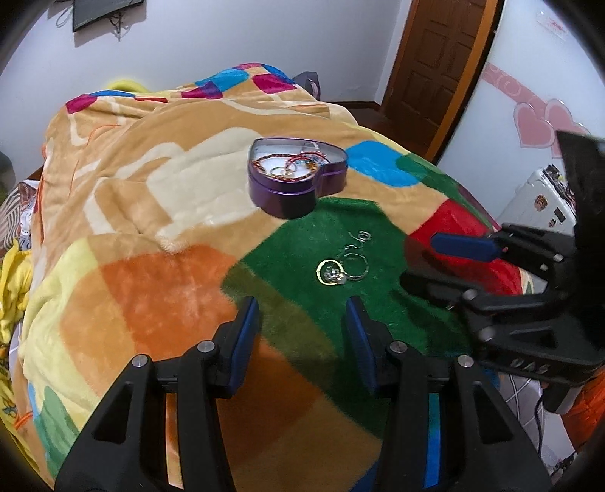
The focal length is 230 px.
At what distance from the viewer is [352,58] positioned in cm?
136.9

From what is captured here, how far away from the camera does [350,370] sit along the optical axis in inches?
4.66

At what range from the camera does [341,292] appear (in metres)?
0.155

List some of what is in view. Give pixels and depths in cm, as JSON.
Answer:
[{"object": "purple heart-shaped tin", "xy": [299, 178], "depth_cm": 18.3}, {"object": "plush patchwork blanket", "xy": [170, 197], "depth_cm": 19.8}, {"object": "wooden door", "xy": [435, 64], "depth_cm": 115.8}]

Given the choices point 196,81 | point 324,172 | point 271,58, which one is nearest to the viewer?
point 324,172

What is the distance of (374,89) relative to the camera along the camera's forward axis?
1747mm

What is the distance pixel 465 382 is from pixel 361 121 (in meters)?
1.978

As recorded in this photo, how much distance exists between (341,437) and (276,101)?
0.667 metres

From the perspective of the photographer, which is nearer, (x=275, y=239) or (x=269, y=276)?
(x=269, y=276)

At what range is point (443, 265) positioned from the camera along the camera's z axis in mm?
177

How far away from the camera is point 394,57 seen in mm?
1415

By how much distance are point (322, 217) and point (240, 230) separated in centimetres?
7.1

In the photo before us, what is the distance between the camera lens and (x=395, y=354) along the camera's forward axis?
70mm

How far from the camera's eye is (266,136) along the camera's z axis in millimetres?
284

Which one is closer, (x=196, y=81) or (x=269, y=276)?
(x=269, y=276)

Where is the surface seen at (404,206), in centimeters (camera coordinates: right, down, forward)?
(9.9, -3.7, 21.1)

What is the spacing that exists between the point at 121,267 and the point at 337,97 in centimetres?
201.7

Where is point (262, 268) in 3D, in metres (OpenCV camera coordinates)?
(-0.028, 0.017, 0.161)
